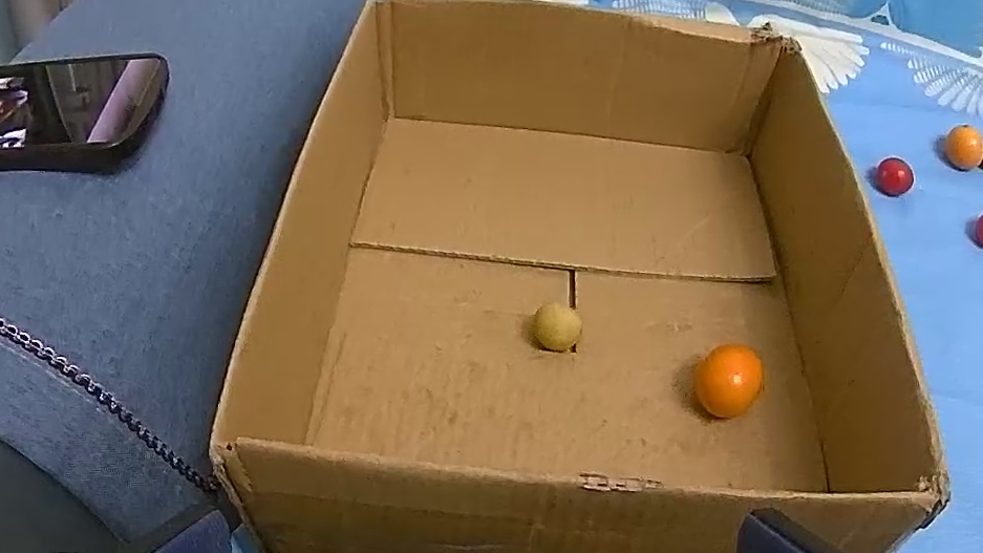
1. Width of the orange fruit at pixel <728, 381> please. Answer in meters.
0.038 meters
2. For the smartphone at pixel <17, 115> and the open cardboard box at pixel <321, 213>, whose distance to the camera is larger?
the open cardboard box
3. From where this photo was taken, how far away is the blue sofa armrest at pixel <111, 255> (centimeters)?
30.6 centimeters
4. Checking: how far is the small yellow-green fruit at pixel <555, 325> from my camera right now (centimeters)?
42.5 centimeters
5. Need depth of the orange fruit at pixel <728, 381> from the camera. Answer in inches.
15.1 inches
